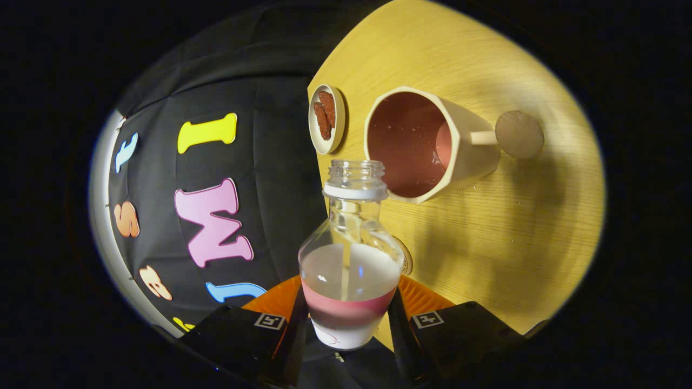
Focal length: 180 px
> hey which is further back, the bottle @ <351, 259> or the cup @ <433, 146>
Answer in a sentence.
The cup sits farther back.
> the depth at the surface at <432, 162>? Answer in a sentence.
The surface at <432, 162> sits about 7.1 in away.
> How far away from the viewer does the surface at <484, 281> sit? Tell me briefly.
Roughly 6.2 in.
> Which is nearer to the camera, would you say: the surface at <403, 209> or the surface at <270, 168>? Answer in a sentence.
The surface at <403, 209> sits closer.
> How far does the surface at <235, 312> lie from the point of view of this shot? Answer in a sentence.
I'd estimate 2.4 in.
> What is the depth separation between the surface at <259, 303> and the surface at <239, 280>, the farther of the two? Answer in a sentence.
I'd say 18.1 in.
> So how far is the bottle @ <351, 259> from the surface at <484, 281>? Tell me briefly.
Straight line: 8.3 in.
